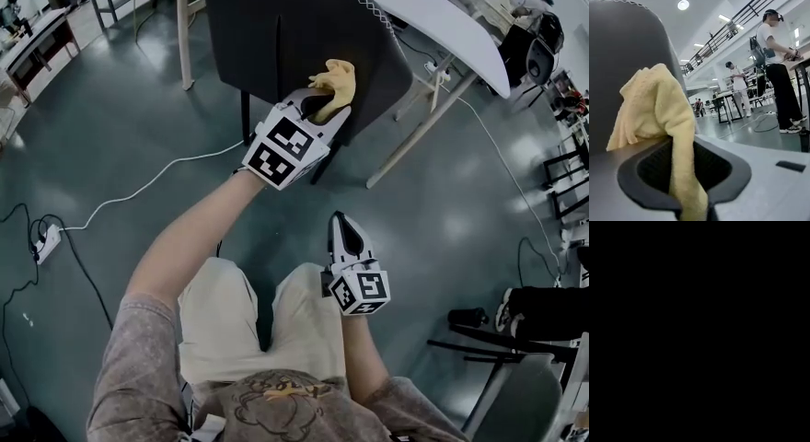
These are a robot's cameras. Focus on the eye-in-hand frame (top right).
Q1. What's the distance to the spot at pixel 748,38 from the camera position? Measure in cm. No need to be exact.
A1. 297 cm

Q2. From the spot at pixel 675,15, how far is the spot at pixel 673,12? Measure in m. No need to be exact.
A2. 0.22 m

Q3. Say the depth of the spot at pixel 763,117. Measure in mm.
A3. 2349 mm

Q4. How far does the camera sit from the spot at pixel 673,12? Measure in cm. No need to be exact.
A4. 374 cm

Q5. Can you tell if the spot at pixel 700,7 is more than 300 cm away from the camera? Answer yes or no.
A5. yes

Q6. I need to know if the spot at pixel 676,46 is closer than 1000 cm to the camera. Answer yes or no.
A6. yes

